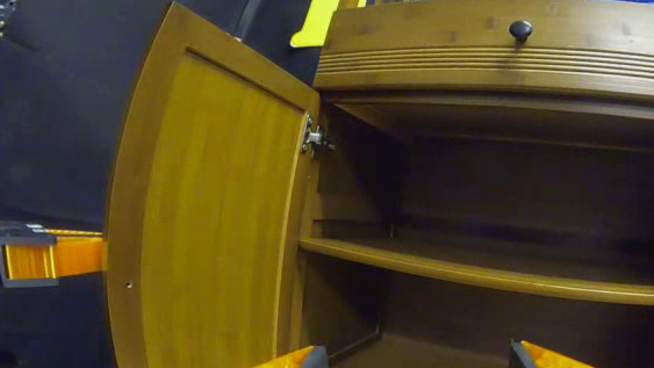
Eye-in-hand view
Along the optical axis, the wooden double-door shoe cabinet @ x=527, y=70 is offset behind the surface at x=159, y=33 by 3.1 inches.
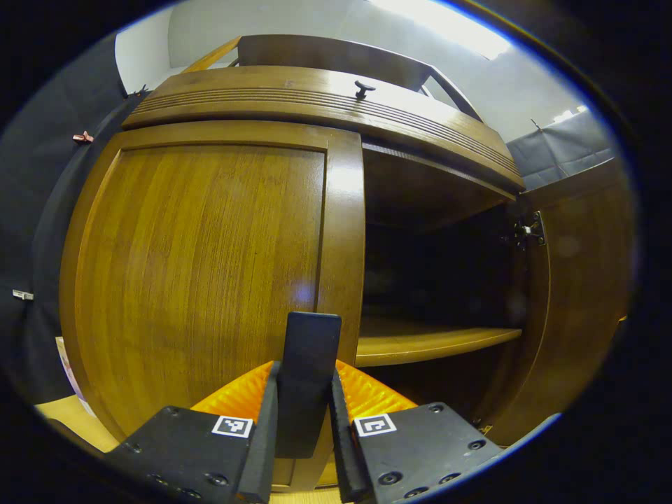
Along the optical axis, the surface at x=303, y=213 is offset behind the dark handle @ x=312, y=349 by 1.7 inches.
